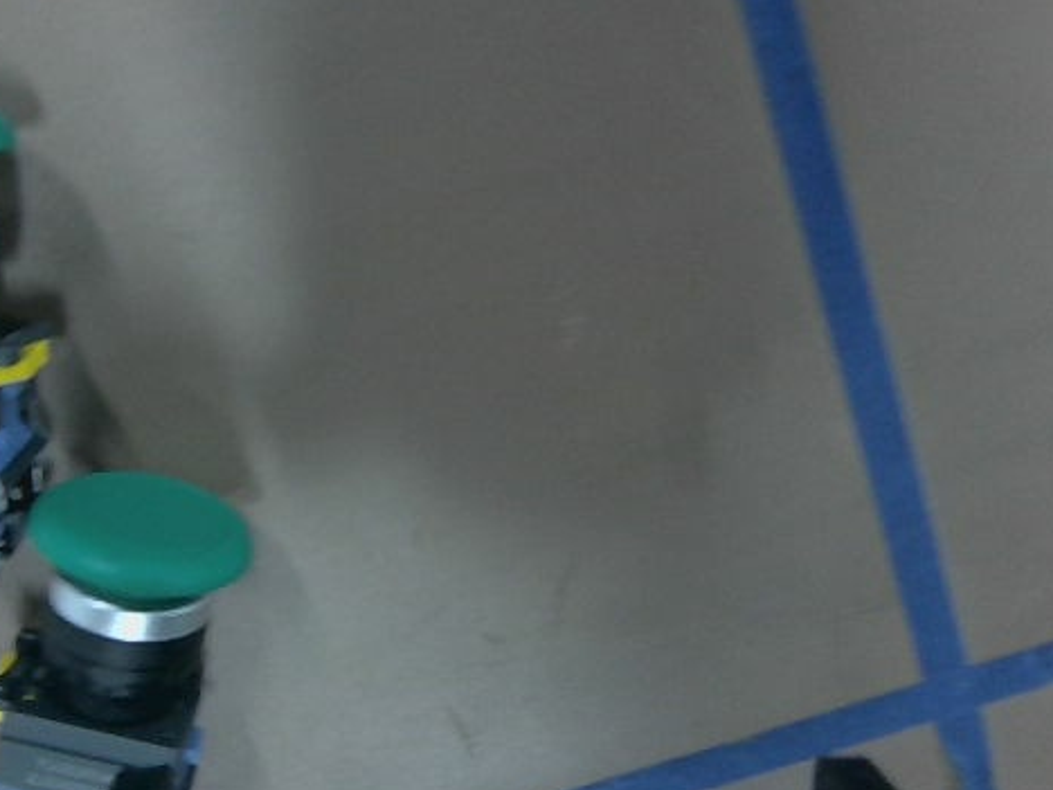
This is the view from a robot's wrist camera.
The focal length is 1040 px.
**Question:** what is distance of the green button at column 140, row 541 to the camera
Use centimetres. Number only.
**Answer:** 17.8

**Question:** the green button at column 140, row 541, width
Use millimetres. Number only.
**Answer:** 37

